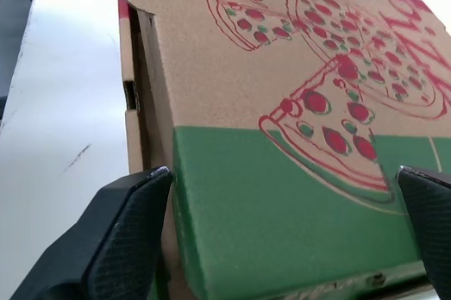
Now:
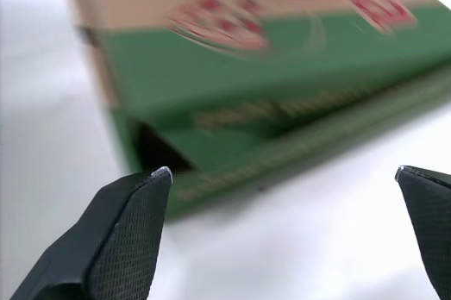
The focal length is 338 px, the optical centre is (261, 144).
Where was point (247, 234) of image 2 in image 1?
out of view
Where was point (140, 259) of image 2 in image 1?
on the gripper
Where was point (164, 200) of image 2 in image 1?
on the gripper
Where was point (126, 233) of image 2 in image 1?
on the gripper
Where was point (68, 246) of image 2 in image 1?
on the gripper
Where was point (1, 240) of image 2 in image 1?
out of view
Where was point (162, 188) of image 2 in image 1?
on the gripper
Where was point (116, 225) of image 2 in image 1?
on the gripper
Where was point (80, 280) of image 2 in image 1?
on the gripper
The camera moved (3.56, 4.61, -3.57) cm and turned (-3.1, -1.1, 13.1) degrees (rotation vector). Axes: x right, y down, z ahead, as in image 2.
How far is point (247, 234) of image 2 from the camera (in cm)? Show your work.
Same point in image 1: out of view, so can't triangulate
Estimated depth: about 16.5 cm
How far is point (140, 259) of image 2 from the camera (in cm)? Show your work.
Same point in image 1: it moves with the camera, so can't triangulate
Estimated depth: about 7.6 cm
